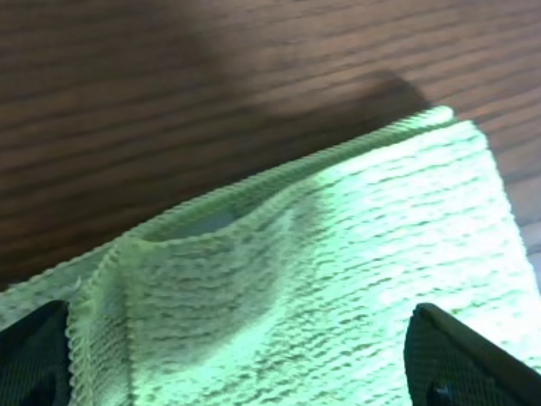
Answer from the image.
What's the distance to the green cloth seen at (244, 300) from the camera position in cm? about 11.1 centimeters
